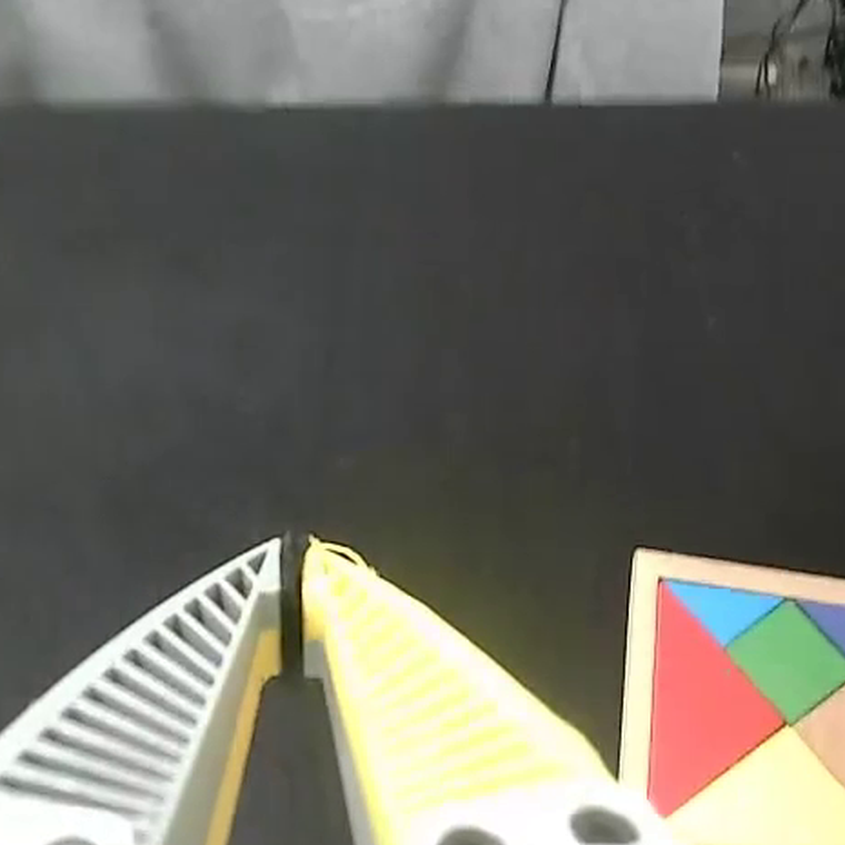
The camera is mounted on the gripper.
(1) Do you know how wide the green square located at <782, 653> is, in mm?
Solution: Best guess: 35 millimeters.
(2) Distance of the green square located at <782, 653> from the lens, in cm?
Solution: Somewhere near 33.8 centimeters.
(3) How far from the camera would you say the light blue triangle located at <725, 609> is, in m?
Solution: The camera is 0.347 meters from the light blue triangle located at <725, 609>.
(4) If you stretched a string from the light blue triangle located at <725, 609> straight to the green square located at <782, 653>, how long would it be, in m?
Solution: Somewhere around 0.026 meters.
